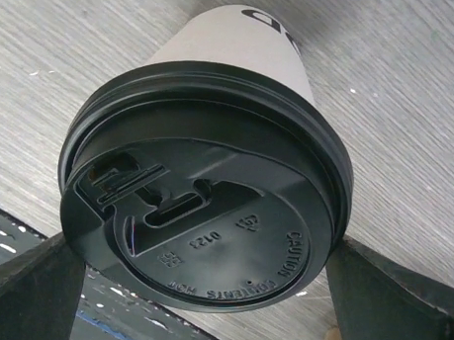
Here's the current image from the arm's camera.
### is the black plastic lid thinner than 45 mm across
Yes or no?
no

